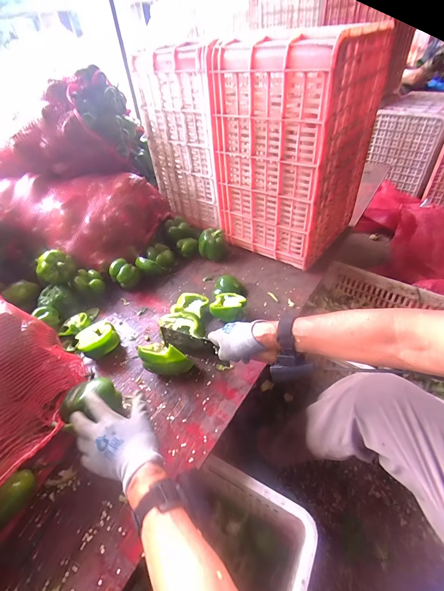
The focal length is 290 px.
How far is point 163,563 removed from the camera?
0.927ft

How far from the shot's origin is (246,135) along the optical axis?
703 millimetres

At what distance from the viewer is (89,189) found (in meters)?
0.879

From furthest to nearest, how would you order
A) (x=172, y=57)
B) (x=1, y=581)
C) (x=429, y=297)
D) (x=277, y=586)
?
(x=429, y=297), (x=172, y=57), (x=277, y=586), (x=1, y=581)

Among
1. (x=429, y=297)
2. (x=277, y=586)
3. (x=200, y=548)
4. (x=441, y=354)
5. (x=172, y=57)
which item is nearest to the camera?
(x=200, y=548)

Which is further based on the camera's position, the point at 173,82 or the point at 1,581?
the point at 173,82

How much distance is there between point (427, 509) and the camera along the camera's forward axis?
47.1 cm

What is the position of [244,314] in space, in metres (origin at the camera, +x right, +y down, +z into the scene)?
(0.053, 0.045, 0.680)

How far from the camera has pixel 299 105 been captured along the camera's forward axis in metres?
0.657

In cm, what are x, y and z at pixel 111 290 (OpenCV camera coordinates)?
(-30.5, -1.3, 79.7)

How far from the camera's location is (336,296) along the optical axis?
3.305 ft

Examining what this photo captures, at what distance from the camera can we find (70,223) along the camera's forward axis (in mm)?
812

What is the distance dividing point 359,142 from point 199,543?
0.978 m

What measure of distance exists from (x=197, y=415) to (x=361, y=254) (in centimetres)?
126.0

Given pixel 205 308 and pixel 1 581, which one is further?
pixel 205 308

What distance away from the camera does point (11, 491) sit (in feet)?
1.381

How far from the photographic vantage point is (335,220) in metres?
0.859

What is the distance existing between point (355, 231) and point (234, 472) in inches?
52.56

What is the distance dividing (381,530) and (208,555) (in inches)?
24.99

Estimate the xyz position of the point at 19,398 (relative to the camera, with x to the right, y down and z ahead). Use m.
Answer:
(-0.308, 0.157, 0.439)

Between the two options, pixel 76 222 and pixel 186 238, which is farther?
pixel 186 238

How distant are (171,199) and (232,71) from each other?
442 millimetres

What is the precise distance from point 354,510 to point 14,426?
2.568ft
